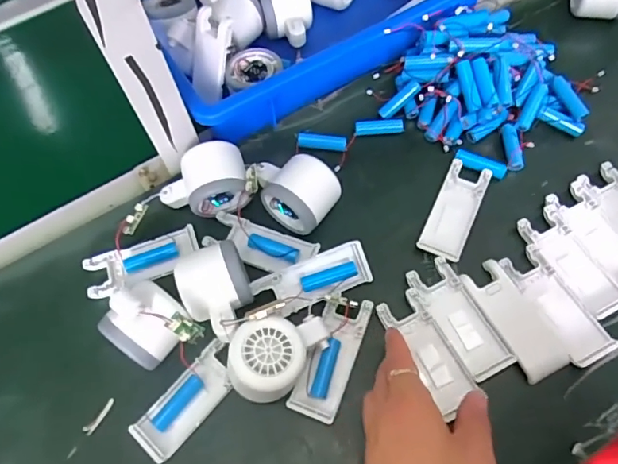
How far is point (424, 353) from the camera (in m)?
0.403
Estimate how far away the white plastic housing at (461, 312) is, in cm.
41.2
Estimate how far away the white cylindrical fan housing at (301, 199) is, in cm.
45.1
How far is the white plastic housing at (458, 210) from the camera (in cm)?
45.7
